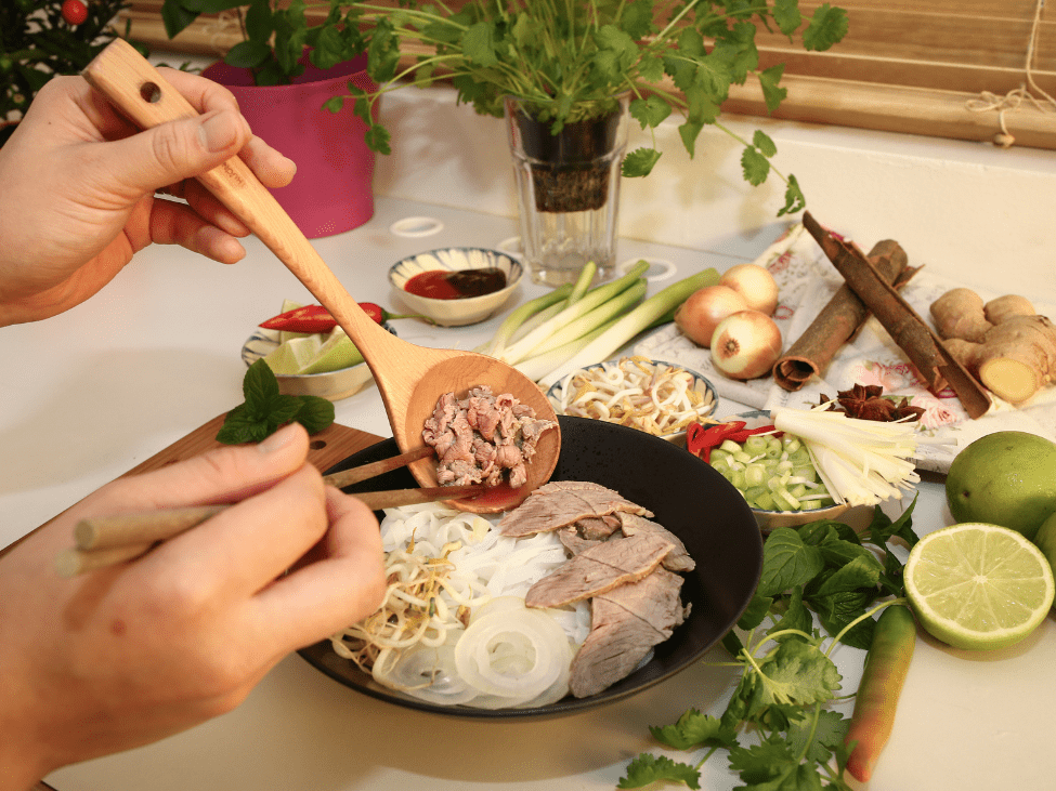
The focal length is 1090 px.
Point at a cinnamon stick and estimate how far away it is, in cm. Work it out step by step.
Pixel: (900, 323)
Opposite edges: (805, 212), (985, 413)
Size in pixels = √((985 − 805)² + (413 − 212)²) = 270 px
Real size ≈ 14.9 cm
Depth = focal length × real size ÷ size in pixels = 1090 × 14.9 ÷ 270 = 60.2 cm
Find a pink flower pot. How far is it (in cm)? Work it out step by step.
Pixel: (311, 143)
Opposite edges: (246, 69), (356, 225)
Size in pixels = √((356 − 246)² + (225 − 69)²) = 191 px
Real size ≈ 14.3 cm
Depth = focal length × real size ÷ size in pixels = 1090 × 14.3 ÷ 191 = 81.6 cm
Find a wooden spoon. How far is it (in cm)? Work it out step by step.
Pixel: (295, 250)
Opposite edges: (96, 55), (535, 487)
Size in pixels = √((535 − 96)² + (487 − 55)²) = 616 px
Real size ≈ 27.9 cm
Depth = focal length × real size ÷ size in pixels = 1090 × 27.9 ÷ 616 = 49.4 cm
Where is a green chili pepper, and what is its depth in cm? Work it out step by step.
Pixel: (881, 688)
Opposite edges: (857, 779), (902, 606)
Size in pixels = √((902 − 857)² + (779 − 606)²) = 179 px
Real size ≈ 6.7 cm
Depth = focal length × real size ÷ size in pixels = 1090 × 6.7 ÷ 179 = 40.8 cm
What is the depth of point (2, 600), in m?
0.344
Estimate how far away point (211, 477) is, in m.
0.351
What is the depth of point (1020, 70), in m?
0.688
